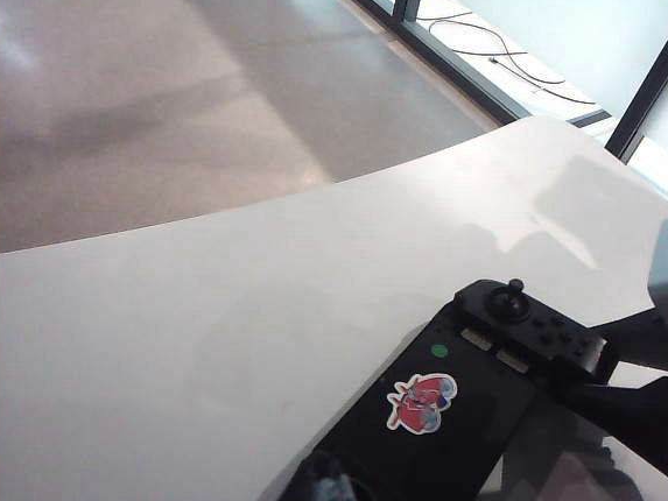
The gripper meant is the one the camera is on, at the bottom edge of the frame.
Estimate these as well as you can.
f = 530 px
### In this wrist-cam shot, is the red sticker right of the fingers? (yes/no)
yes

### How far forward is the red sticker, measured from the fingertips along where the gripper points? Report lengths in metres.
0.166 m

